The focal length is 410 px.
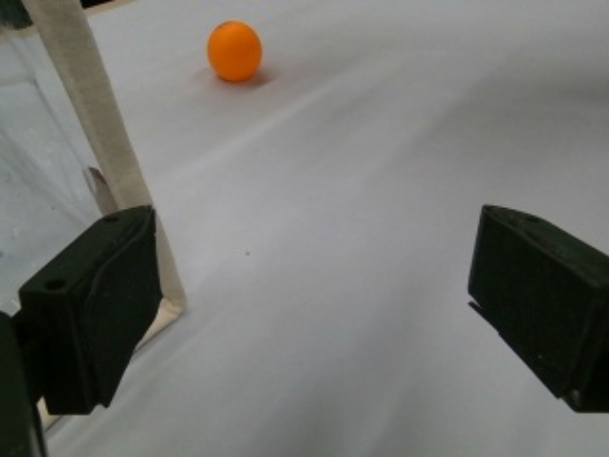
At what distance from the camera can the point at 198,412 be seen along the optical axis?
13.3 centimetres

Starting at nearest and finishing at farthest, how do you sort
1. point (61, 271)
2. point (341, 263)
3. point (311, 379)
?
point (61, 271) < point (311, 379) < point (341, 263)

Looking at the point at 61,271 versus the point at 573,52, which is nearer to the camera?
the point at 61,271

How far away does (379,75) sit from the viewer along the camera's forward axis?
0.316 metres

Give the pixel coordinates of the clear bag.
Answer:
(88,115)

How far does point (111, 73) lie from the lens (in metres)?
0.314

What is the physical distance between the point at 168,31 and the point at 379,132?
0.246 meters

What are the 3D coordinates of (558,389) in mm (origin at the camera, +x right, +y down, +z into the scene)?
(46, 29, 76)

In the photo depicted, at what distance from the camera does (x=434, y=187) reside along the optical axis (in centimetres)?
22.0

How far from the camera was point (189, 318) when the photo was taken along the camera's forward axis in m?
0.159

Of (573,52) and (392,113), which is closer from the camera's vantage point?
(392,113)

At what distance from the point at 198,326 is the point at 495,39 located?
0.367m

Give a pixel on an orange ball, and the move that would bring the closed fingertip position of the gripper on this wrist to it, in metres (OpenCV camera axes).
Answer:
[235, 50], offset (-0.054, -0.125, 0.172)

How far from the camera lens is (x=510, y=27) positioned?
1.297ft

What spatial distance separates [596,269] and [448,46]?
1.108 ft

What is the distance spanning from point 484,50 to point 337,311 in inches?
11.78

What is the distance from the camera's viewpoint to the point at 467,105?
11.18 inches

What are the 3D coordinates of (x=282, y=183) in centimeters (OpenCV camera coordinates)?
(-1.2, -2.4, 22.0)

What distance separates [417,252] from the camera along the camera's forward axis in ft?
0.611
